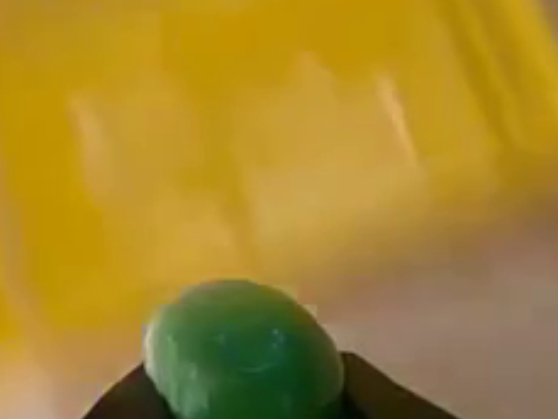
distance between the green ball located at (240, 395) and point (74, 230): 16 centimeters
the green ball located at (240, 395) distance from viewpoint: 8 centimeters
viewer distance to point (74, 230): 23 centimeters
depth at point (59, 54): 23 centimeters
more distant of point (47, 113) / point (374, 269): point (47, 113)
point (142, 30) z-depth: 23 centimeters
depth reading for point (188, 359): 9 centimeters
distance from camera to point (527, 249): 20 centimeters
